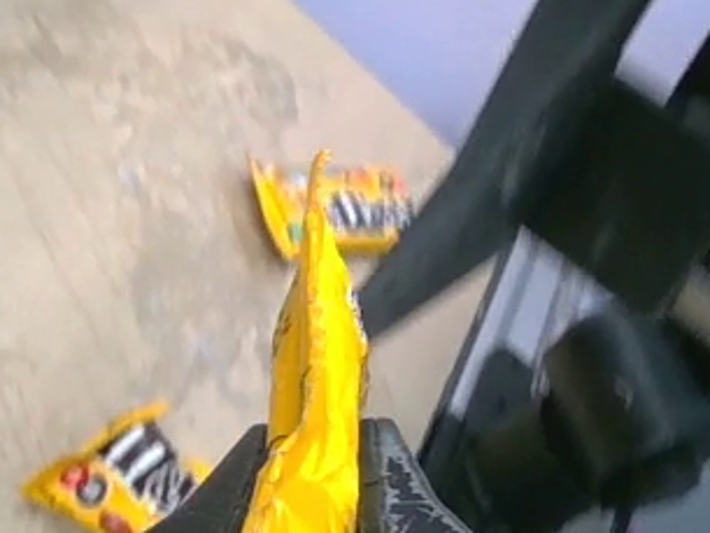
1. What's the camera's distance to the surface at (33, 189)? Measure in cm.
46.9
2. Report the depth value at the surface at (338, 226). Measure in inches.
22.0
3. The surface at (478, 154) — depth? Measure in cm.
19.7
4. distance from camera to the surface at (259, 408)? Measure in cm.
47.9
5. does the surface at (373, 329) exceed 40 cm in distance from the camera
no
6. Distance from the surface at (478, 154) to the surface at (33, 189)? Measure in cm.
32.3
